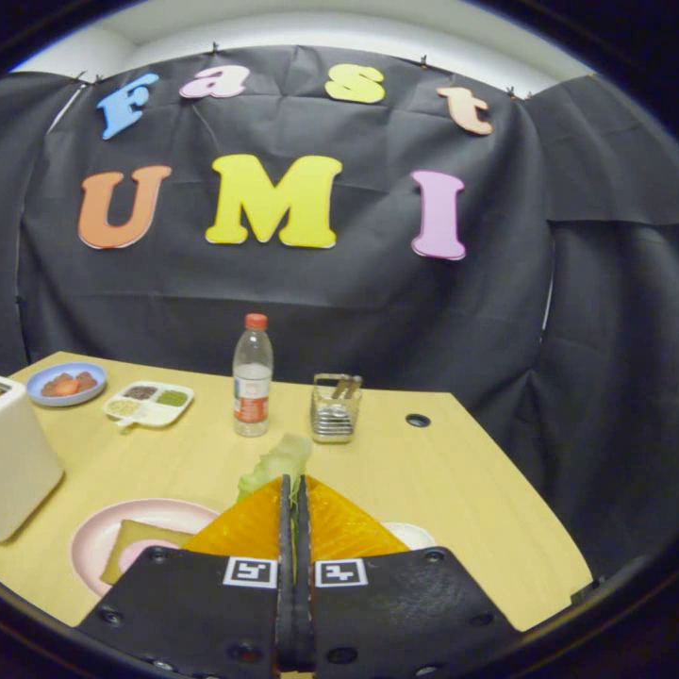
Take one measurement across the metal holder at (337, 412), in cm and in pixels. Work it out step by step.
True size: about 8.5 cm
Opposite edges: (310, 408), (358, 408)
Size in the image = 358 - 310 = 48 px
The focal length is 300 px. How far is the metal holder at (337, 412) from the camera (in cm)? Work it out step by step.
Distance = focal length * true size / size in the image = 300 * 8.5 / 48 = 53.1 cm
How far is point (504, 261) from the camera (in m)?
0.764
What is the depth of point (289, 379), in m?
0.891
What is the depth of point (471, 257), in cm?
78.4
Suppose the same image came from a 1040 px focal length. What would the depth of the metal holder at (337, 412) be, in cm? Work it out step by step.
Distance = focal length * true size / size in the image = 1040 * 8.5 / 48 = 184.2 cm
